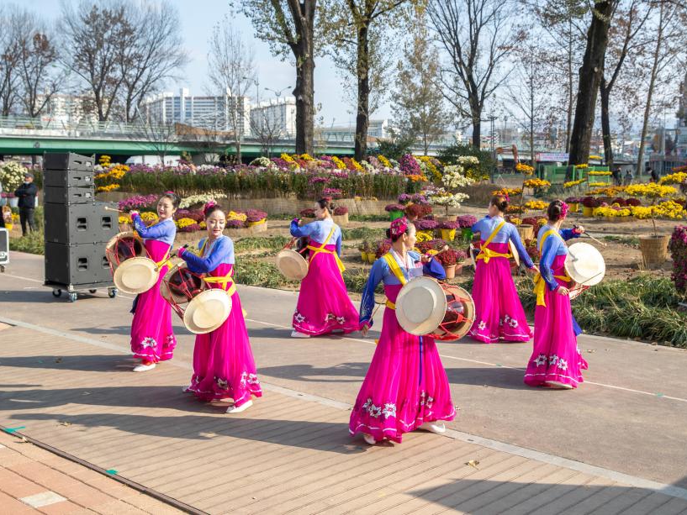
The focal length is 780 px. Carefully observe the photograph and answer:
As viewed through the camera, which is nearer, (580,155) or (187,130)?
(580,155)

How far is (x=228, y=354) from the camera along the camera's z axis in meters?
7.10

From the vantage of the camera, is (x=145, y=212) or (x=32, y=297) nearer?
(x=32, y=297)

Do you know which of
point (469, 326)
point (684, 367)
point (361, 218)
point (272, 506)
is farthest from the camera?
point (361, 218)

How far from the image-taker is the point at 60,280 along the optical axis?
13.4 m

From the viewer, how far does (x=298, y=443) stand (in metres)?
6.21

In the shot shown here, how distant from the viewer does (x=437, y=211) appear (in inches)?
974

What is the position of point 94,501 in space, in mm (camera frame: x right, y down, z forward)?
(-1608, 1581, 5070)

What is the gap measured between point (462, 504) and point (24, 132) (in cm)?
5992

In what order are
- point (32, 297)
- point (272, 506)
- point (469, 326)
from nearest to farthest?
point (272, 506) < point (469, 326) < point (32, 297)

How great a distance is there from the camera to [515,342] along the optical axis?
395 inches

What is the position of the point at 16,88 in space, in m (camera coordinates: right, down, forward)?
(-29.32, -15.16, 70.50)

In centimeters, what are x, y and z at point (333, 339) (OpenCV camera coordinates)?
(-13, 110, 1037)

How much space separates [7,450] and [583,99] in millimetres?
26903

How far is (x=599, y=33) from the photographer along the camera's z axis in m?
28.5

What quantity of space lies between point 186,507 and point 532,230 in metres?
13.3

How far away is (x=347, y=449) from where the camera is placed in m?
6.07

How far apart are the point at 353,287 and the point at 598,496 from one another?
354 inches

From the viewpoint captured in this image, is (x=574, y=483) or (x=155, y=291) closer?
(x=574, y=483)

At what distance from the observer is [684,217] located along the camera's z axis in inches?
741

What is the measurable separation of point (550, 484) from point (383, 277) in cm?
203

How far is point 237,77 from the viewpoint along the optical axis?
141 ft

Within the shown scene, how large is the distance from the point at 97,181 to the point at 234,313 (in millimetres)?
26026
